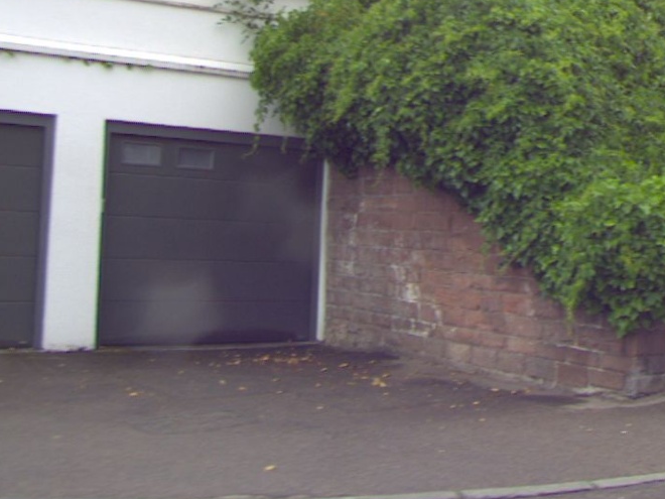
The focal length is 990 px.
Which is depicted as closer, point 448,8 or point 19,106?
point 448,8

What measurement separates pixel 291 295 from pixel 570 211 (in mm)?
5357

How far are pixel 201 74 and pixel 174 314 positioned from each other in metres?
2.64

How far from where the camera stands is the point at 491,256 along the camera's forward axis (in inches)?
338

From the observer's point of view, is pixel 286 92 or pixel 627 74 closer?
pixel 627 74

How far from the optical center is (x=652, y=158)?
7.96 m

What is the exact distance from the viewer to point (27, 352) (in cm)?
1038

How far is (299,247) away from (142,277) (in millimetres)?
1926

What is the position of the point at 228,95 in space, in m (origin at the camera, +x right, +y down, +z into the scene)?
(-1.18, -1.72, 11.59)

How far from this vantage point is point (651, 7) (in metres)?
10.0

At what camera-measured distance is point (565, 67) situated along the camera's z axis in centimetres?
829

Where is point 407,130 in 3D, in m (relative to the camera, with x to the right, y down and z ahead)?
(0.69, -1.02, 8.87)

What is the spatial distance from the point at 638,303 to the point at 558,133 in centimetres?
162

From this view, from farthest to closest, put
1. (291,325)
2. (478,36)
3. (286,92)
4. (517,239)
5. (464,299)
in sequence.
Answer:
(291,325) > (286,92) > (464,299) > (478,36) > (517,239)

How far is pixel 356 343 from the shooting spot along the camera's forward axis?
442 inches

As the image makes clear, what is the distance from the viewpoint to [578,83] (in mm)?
8249

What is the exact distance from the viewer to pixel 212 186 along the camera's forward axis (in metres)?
11.7

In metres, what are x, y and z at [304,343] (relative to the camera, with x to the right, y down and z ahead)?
(-0.28, 1.02, 11.60)

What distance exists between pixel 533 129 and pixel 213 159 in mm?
4689

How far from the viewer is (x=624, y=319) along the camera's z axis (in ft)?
23.8

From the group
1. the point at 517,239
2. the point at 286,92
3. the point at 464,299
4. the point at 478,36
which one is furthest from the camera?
the point at 286,92

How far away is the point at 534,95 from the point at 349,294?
393 cm

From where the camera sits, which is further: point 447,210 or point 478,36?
point 447,210
